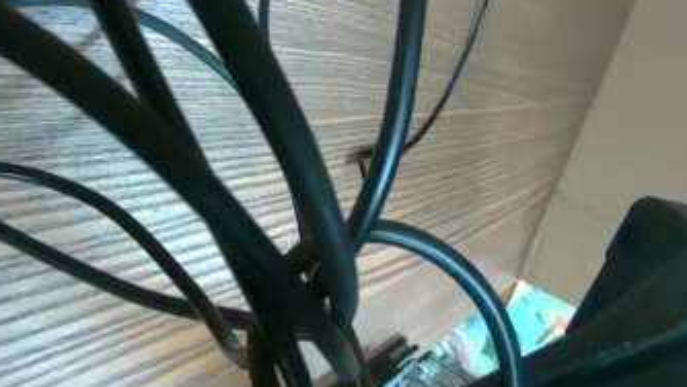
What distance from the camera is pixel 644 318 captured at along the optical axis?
12.0 centimetres

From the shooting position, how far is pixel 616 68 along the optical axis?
2.724 ft

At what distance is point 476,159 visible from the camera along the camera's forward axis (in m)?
0.566

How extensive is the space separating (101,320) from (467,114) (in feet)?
1.056

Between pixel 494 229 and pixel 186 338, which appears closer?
pixel 186 338

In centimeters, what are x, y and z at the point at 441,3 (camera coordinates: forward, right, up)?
(38.7, 5.7, 11.1)

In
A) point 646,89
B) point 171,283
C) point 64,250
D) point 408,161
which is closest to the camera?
point 64,250

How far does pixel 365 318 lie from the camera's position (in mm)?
508

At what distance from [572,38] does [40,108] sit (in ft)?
1.847

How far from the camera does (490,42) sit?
47.8cm

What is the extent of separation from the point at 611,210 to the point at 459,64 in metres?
0.504

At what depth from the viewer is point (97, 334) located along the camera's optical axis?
26.6cm

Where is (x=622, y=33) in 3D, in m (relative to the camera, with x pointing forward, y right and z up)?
(0.819, 0.343, 0.196)

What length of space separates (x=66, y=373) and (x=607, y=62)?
0.752 m

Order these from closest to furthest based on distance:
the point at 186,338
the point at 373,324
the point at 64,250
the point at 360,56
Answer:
the point at 64,250, the point at 186,338, the point at 360,56, the point at 373,324

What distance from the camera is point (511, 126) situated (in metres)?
0.608

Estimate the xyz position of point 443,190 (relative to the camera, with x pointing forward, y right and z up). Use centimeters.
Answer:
(53.1, 7.9, 0.3)

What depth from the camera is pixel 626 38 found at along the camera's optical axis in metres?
0.819

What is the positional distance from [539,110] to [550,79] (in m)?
0.034

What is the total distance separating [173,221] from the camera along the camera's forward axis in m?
0.276

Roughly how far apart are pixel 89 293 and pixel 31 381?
3.9 cm

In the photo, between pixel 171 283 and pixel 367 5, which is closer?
pixel 171 283

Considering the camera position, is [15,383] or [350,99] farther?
[350,99]
